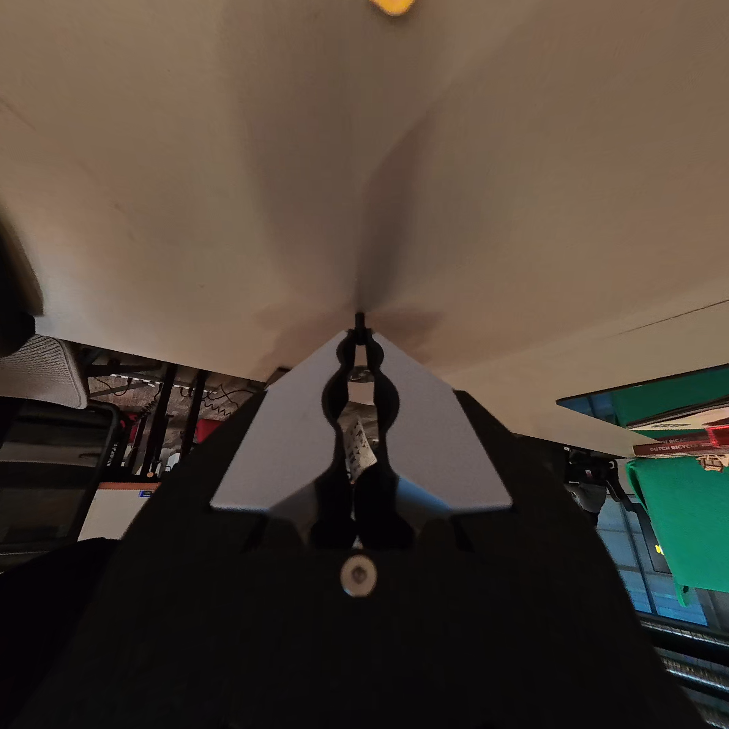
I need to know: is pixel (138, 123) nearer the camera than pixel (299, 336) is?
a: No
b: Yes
b
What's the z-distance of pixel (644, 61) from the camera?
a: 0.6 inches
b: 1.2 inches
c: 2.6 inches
c
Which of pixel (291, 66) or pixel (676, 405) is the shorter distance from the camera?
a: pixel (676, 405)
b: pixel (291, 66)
b
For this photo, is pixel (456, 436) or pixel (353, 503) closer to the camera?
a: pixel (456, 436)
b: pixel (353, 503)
a
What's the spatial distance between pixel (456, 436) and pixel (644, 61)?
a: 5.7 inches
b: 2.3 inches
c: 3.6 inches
c
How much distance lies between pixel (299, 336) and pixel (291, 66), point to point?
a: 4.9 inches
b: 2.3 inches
a
